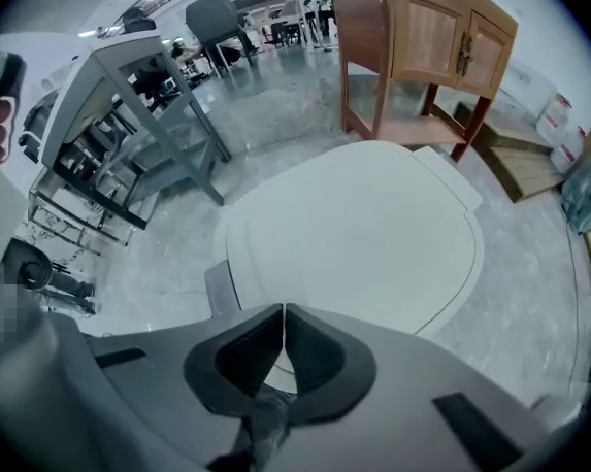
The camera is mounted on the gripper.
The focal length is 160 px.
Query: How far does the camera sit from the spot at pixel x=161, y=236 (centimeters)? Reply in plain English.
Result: Looking through the camera, the spot at pixel x=161, y=236 is about 73.2 centimeters away.
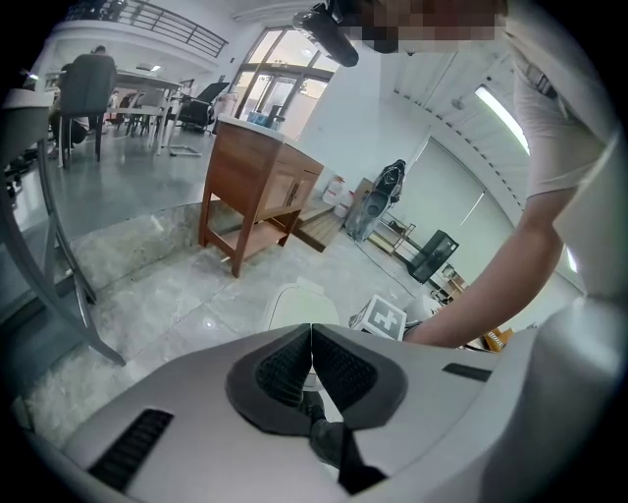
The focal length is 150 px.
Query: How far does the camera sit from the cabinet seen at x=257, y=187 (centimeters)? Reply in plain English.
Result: Looking through the camera, the cabinet seen at x=257, y=187 is about 56.0 centimeters away.
